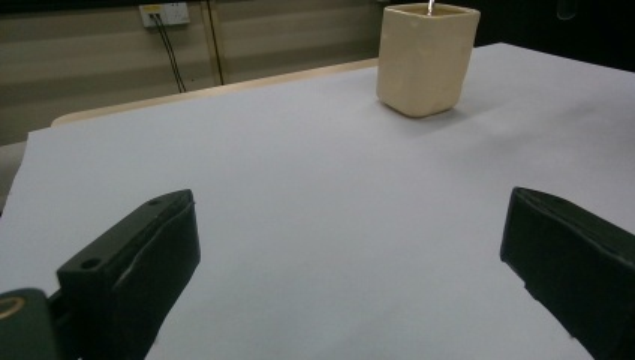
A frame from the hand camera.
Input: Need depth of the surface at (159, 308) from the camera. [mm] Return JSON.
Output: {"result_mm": 74}
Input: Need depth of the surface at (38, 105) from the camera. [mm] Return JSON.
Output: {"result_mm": 1186}
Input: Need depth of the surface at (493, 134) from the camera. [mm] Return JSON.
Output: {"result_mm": 345}
